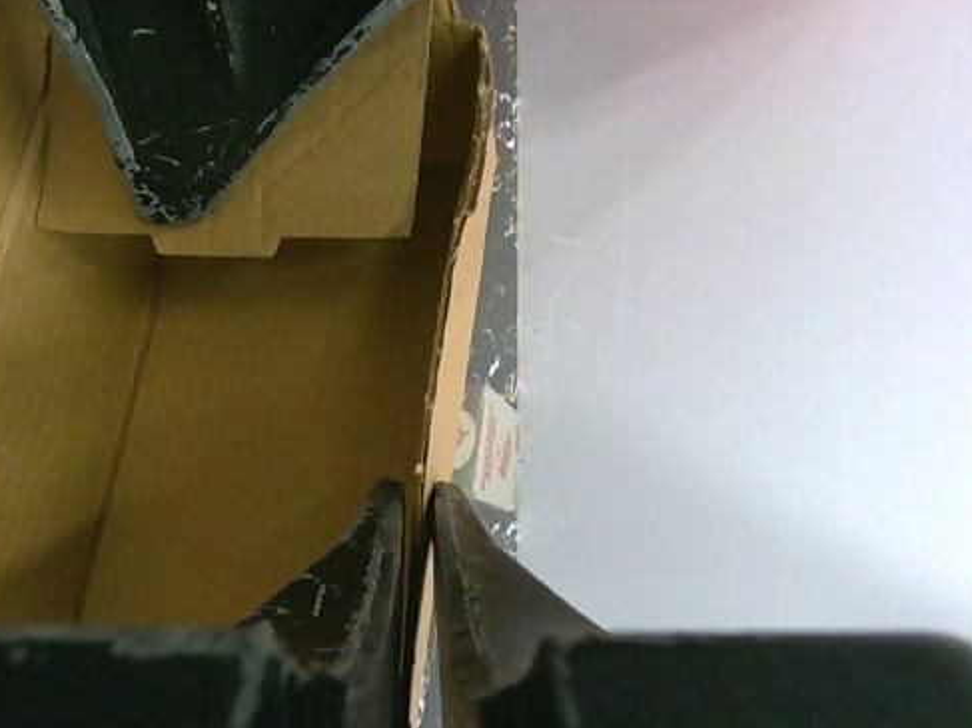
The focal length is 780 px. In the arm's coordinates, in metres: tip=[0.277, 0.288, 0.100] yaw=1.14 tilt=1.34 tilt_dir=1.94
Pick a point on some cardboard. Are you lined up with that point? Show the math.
Cardboard: at (50, 427)
Where the gripper would land if lowered straight down: (56, 477)
Error right in the image: about -0.001 m
Error up in the image: about 0.012 m
Image right, in the arm's axes = (cos(yaw), sin(yaw)) = (cos(1.14), sin(1.14)) = (0.418, 0.909)
Image up, in the arm's axes = (-sin(yaw), cos(yaw)) = (-0.909, 0.418)
Move = error right * image right + error up * image up = -0.001 * (0.418, 0.909) + 0.012 * (-0.909, 0.418) = (-0.011, 0.004) m
New position = tip + move = (0.277, 0.288) + (-0.011, 0.004) = (0.266, 0.292) m
Length of the move = sqrt((-0.011)^2 + 0.004^2) = 0.012 m
Lined up (within 0.02 m)? 0.012 < 0.02, so yes
